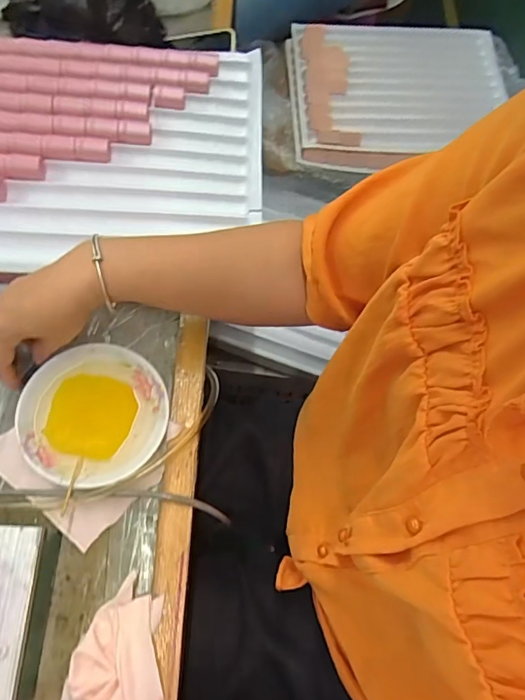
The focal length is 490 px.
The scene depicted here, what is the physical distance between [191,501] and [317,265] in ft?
0.737

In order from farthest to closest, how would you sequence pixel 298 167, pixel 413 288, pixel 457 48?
1. pixel 457 48
2. pixel 298 167
3. pixel 413 288

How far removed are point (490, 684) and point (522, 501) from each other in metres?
0.084

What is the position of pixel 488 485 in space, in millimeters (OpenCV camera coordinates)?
(110, 66, 241)

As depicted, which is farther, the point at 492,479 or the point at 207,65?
the point at 207,65

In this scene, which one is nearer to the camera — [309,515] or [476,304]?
[476,304]

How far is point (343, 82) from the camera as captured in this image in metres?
0.934

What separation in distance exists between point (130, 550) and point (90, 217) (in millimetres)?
323

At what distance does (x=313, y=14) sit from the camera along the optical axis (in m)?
1.036

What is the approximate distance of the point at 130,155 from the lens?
0.524 meters

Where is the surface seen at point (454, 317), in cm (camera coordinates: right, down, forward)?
(9.9, -1.6, 26.0)

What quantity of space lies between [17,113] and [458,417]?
53.5 cm

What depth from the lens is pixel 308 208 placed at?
3.116ft

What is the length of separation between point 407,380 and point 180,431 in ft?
0.735

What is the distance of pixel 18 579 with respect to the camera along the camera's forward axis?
352 millimetres

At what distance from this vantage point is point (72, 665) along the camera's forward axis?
355 mm

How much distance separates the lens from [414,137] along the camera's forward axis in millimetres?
907

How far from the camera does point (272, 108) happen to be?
907mm

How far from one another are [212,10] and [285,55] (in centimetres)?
30.2

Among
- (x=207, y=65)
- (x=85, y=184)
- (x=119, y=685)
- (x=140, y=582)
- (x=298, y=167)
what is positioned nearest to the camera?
(x=119, y=685)

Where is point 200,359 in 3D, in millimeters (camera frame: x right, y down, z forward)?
(-61, 10, 470)

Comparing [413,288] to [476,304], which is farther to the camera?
[413,288]

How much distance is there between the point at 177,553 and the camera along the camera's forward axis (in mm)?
399
